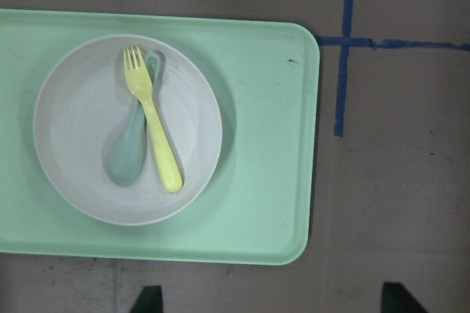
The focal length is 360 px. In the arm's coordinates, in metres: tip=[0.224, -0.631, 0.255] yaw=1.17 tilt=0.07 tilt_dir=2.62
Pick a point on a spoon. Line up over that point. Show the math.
Spoon: at (128, 149)
Going straight down, the gripper lands at: (252, 204)
Error right in the picture: about -0.137 m
Error up in the picture: about 0.066 m
Picture right, in the arm's axes = (cos(yaw), sin(yaw)) = (cos(1.17), sin(1.17)) = (0.390, 0.921)
Picture up, in the arm's axes = (-sin(yaw), cos(yaw)) = (-0.921, 0.390)
Move = error right * picture right + error up * picture up = -0.137 * (0.390, 0.921) + 0.066 * (-0.921, 0.390) = (-0.114, -0.100) m
New position = tip + move = (0.224, -0.631) + (-0.114, -0.100) = (0.110, -0.731) m
Distance to move = sqrt((-0.114)^2 + (-0.100)^2) = 0.152 m
Lined up already (within 0.02 m)? 0.152 >= 0.02, so no
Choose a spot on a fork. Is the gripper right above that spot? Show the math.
Fork: at (138, 84)
Going straight down, the gripper lands at: (252, 204)
Error right in the picture: about -0.118 m
Error up in the picture: about 0.135 m
Picture right, in the arm's axes = (cos(yaw), sin(yaw)) = (cos(1.17), sin(1.17)) = (0.390, 0.921)
Picture up, in the arm's axes = (-sin(yaw), cos(yaw)) = (-0.921, 0.390)
Move = error right * picture right + error up * picture up = -0.118 * (0.390, 0.921) + 0.135 * (-0.921, 0.390) = (-0.170, -0.056) m
New position = tip + move = (0.224, -0.631) + (-0.170, -0.056) = (0.054, -0.687) m
Distance to move = sqrt((-0.170)^2 + (-0.056)^2) = 0.179 m
Lined up (within 0.02 m)? 0.179 >= 0.02, so no
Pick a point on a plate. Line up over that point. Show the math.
Plate: at (85, 103)
Going straight down, the gripper lands at: (252, 204)
Error right in the picture: about -0.183 m
Error up in the picture: about 0.118 m
Picture right, in the arm's axes = (cos(yaw), sin(yaw)) = (cos(1.17), sin(1.17)) = (0.390, 0.921)
Picture up, in the arm's axes = (-sin(yaw), cos(yaw)) = (-0.921, 0.390)
Move = error right * picture right + error up * picture up = -0.183 * (0.390, 0.921) + 0.118 * (-0.921, 0.390) = (-0.180, -0.123) m
New position = tip + move = (0.224, -0.631) + (-0.180, -0.123) = (0.044, -0.754) m
Distance to move = sqrt((-0.180)^2 + (-0.123)^2) = 0.218 m
Lined up already (within 0.02 m)? 0.218 >= 0.02, so no
